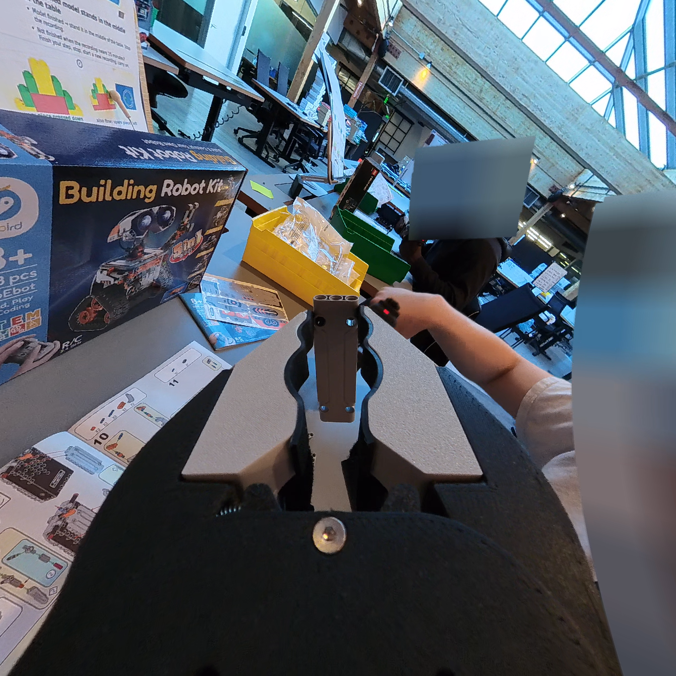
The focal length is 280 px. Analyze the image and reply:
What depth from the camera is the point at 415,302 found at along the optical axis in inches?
17.50

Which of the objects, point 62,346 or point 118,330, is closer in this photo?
point 62,346

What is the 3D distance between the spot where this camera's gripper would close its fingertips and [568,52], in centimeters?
796.7

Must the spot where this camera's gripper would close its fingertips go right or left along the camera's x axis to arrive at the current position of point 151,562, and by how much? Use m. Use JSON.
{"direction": "left", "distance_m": 0.030}

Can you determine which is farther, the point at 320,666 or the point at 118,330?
the point at 118,330

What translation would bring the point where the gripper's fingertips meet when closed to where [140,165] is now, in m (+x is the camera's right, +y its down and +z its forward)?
(-0.172, -0.136, 0.095)

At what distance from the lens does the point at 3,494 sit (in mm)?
217

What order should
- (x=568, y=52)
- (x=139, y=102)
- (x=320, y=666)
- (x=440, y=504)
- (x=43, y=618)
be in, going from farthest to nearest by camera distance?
(x=568, y=52)
(x=139, y=102)
(x=43, y=618)
(x=440, y=504)
(x=320, y=666)

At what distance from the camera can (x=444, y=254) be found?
1197mm

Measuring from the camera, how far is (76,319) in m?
0.30

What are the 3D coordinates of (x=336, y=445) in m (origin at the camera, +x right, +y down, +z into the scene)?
(-0.002, 0.168, 0.443)

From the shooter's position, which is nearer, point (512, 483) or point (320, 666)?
point (320, 666)

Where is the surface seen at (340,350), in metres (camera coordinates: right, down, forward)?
(0.002, 0.007, 0.159)

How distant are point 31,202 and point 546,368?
6.03 metres

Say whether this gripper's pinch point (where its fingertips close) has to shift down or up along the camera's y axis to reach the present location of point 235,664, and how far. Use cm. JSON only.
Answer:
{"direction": "down", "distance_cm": 5.8}

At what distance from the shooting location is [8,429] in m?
0.26

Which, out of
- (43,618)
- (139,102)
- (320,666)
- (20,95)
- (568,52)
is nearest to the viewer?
(320,666)

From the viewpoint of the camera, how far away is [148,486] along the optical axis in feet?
0.20

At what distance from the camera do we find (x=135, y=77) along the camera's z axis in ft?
1.19

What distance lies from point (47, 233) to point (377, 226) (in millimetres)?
1359

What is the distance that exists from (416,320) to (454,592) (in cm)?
41.9

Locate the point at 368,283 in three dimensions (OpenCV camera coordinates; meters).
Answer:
(0.100, -0.181, 0.945)

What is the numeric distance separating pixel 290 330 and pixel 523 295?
1575 mm

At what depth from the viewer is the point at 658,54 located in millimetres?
4498

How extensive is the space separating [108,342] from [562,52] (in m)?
7.98

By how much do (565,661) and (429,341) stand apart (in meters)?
1.32

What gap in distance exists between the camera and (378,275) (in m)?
1.02
